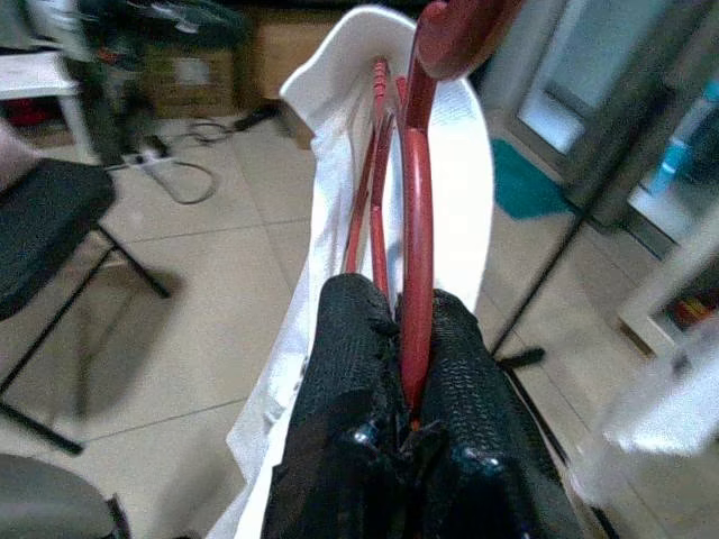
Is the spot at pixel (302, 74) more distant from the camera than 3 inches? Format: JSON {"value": true}
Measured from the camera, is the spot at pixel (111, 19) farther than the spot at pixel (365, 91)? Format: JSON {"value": true}
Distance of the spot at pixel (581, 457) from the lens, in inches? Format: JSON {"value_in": 27.0}
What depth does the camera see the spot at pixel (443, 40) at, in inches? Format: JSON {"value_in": 2.4}
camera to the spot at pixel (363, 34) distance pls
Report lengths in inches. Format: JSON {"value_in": 6.0}
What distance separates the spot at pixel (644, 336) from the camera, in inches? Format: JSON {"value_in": 48.4}
